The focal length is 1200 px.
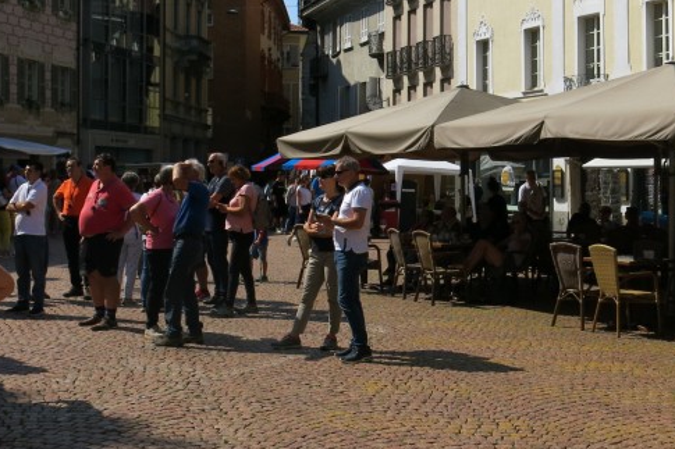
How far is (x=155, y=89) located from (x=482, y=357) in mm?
42921

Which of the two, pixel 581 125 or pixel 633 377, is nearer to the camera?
pixel 633 377

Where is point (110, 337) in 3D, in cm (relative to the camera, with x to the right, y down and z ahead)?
(-220, 109, 1205)

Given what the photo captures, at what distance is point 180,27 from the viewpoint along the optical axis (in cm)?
5660

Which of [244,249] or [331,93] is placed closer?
[244,249]

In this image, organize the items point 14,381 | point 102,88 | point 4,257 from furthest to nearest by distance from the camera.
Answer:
point 102,88, point 4,257, point 14,381

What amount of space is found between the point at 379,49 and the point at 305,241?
2973cm

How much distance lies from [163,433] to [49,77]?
120 feet

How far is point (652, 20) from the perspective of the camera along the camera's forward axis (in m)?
25.3

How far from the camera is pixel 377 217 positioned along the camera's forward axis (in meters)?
31.7

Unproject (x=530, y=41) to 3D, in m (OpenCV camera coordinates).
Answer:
(4.99, -4.74, 30.42)

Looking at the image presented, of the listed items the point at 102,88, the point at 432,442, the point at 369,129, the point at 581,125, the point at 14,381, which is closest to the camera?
the point at 432,442

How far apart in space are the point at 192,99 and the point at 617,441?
178 ft

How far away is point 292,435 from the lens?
7.35 m

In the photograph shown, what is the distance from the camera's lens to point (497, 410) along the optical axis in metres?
8.08

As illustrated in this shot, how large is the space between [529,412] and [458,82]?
2646 centimetres

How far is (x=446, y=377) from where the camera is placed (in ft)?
31.1

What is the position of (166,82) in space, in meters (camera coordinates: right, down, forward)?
(-7.61, -6.35, 53.99)

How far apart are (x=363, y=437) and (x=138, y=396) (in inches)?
83.9

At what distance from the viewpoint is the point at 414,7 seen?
39.6 m

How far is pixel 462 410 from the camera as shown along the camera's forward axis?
8.08m

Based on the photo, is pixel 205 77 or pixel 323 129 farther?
pixel 205 77

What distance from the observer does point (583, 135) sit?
12426 mm
